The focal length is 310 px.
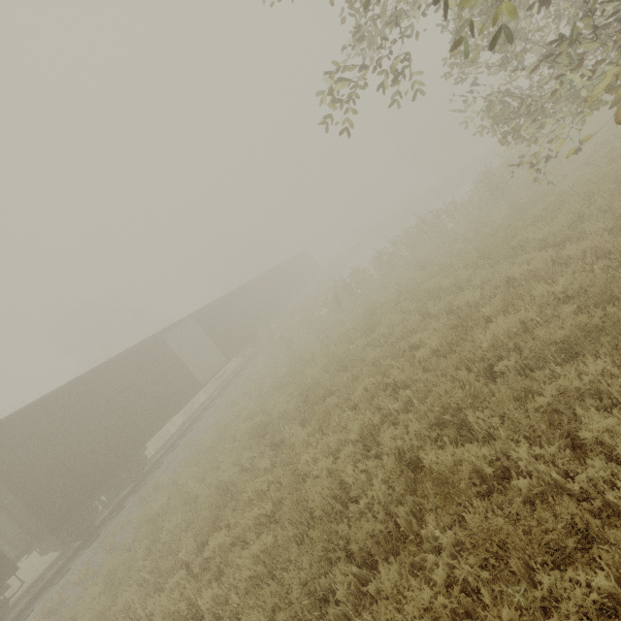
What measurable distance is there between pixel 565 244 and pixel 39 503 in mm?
15785

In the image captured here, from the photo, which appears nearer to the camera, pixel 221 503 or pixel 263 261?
pixel 221 503

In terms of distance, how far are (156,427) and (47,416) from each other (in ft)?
12.7

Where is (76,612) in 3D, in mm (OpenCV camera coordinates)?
(-5368, 6924, 7113)

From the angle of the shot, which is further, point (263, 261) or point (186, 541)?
point (263, 261)

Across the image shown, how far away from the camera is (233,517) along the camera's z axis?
675 cm

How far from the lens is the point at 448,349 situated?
6422 millimetres

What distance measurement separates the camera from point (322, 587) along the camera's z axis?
3.87 meters

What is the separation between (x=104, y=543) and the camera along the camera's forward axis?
29.8ft

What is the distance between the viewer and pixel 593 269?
582cm

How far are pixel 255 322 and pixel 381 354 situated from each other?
632 inches

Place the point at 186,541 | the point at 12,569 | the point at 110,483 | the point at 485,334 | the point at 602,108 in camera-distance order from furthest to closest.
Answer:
the point at 602,108, the point at 110,483, the point at 12,569, the point at 186,541, the point at 485,334

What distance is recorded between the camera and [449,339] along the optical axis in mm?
6355

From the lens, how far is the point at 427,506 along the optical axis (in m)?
4.10

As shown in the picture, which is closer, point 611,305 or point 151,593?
point 611,305

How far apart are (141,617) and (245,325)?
17.1 m

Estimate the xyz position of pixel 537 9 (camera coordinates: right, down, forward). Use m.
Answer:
(3.19, -4.25, 4.38)

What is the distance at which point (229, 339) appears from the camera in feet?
65.7

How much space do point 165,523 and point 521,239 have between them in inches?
466

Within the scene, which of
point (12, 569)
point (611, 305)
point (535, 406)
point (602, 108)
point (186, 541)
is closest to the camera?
point (535, 406)
